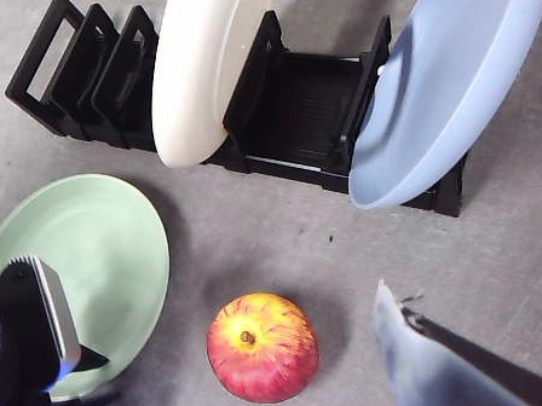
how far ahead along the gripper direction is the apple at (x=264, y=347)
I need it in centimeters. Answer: About 17.5 centimeters along the axis.
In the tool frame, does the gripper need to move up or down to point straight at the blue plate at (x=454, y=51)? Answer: For pointing at the blue plate at (x=454, y=51), the required vertical shift in the gripper's own frame is up.
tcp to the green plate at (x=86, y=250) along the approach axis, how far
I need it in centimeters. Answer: The green plate at (x=86, y=250): 34.6 centimeters.
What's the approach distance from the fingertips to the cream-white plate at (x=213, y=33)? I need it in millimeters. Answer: I'd say 225 millimeters.
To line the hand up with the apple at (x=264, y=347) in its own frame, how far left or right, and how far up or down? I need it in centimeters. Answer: To center the apple at (x=264, y=347) on the tool axis, the gripper moves 4.6 centimeters to the right and 13.7 centimeters down.
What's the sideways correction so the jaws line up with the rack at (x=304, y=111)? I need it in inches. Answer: Around 3.8 inches to the right.
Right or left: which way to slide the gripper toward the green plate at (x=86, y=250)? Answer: Hmm, left.
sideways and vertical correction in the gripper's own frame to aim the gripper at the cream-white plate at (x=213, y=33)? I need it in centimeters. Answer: The gripper should go 1.3 centimeters to the right and 5.1 centimeters up.
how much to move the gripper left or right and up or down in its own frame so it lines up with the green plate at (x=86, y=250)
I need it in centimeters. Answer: To line the gripper up with the green plate at (x=86, y=250) in its own frame, it should move 9.8 centimeters to the left and 15.2 centimeters down.
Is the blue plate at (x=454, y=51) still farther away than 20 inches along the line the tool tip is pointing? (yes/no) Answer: No.
